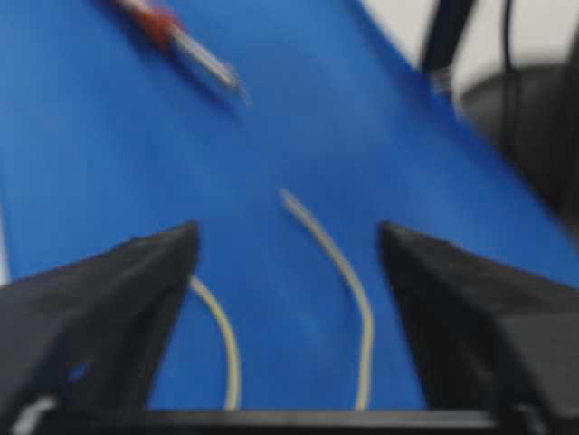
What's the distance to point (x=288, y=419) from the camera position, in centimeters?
Depth: 7.2 cm.
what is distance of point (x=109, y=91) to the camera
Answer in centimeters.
That's 40.1 cm.
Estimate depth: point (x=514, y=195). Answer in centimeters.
That's 37.0 cm.
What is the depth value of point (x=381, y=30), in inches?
Around 18.1 in.
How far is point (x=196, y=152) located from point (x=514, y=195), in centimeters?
It comes to 20.7 cm.
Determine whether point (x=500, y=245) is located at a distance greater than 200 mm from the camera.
Yes.
